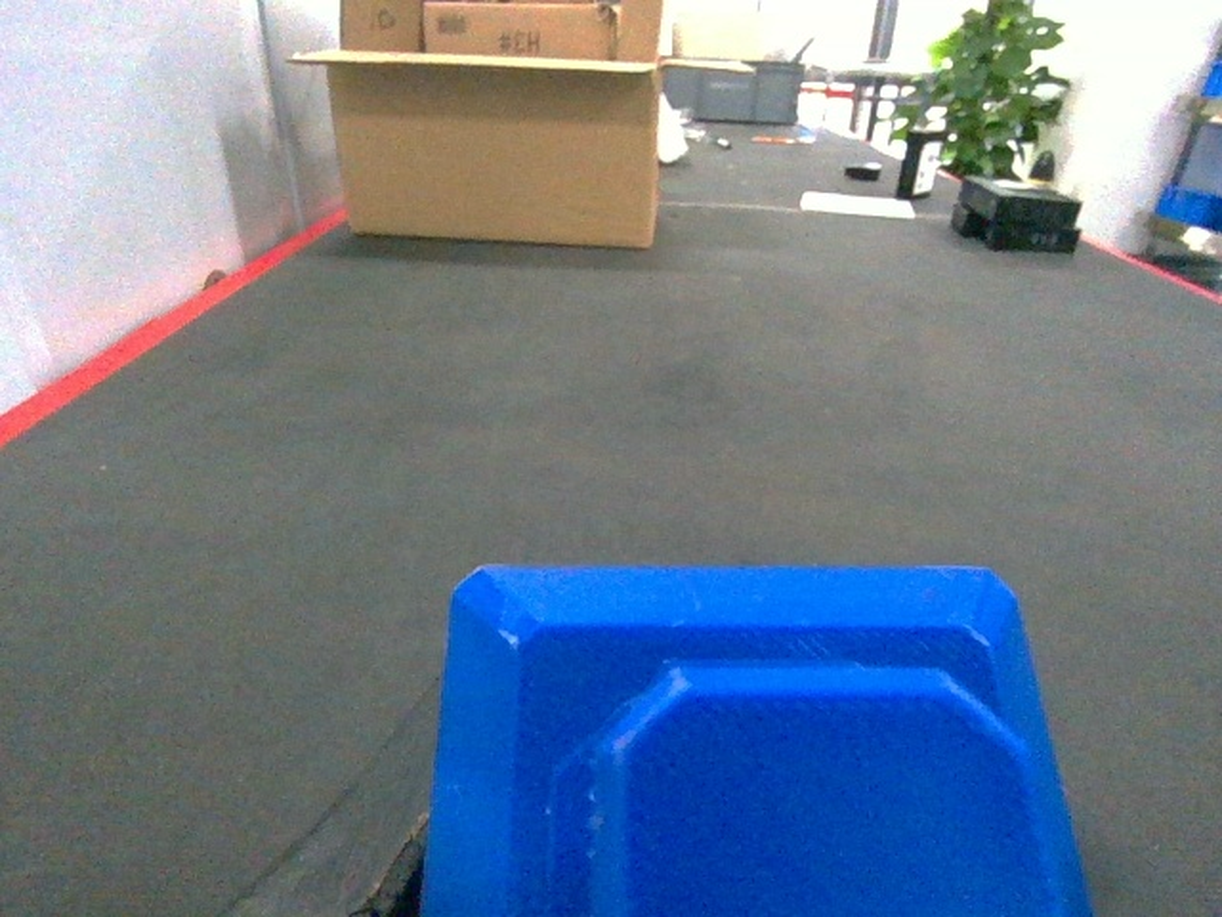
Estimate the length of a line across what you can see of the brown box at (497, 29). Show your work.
Physical size ≈ 26.2 cm
Edges: (424, 28), (615, 31)
Size in pixels = √((615 - 424)² + (31 - 28)²) = 191 px
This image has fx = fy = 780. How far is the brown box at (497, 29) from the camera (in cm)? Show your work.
Distance from the camera = focal length · physical size / size in pixels = 780 · 26.2 / 191 = 107.0 cm
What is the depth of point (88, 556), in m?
0.48
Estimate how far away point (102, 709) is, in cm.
37.3
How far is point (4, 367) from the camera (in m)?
0.65
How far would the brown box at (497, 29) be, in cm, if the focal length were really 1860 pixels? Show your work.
Distance from the camera = focal length · physical size / size in pixels = 1860 · 26.2 / 191 = 255.1 cm
